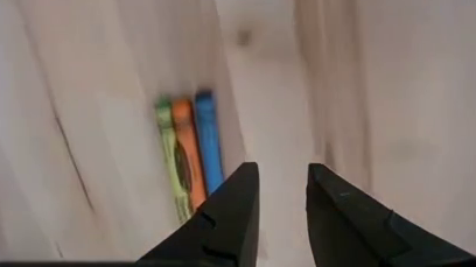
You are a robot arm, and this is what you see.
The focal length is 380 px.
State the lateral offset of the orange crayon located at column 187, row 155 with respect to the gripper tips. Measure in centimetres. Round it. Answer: Left by 4 centimetres
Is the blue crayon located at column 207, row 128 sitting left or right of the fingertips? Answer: Left
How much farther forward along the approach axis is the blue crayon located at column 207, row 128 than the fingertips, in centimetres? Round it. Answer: 7 centimetres
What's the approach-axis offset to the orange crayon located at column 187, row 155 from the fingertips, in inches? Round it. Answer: 3 inches
